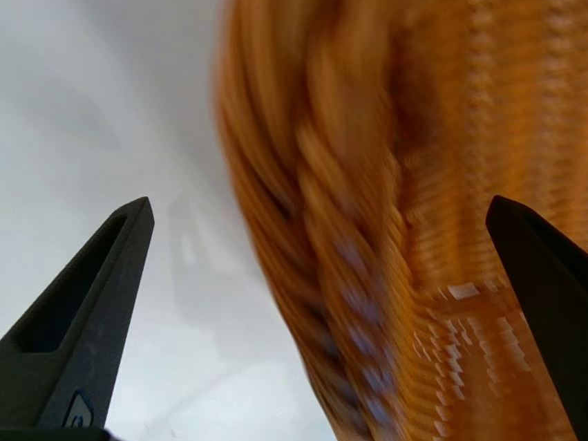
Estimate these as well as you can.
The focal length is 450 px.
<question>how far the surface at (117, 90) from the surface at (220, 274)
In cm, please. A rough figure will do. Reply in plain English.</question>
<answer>Measured in 3D, the distance from the surface at (117, 90) to the surface at (220, 274) is 8cm.</answer>
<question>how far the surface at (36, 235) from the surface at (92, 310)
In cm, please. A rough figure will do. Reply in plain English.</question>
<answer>Measured in 3D, the distance from the surface at (36, 235) to the surface at (92, 310) is 10cm.</answer>
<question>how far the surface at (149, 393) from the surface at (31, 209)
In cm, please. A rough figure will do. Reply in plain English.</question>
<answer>Measured in 3D, the distance from the surface at (149, 393) to the surface at (31, 209) is 12cm.</answer>
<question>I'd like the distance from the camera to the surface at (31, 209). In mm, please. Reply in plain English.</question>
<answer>The distance between the lens and the surface at (31, 209) is 155mm.</answer>
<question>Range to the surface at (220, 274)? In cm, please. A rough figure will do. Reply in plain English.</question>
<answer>The distance from the camera to the surface at (220, 274) is 18cm.</answer>
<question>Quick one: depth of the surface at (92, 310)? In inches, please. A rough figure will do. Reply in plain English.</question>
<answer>The camera is separated from the surface at (92, 310) by 3in.</answer>
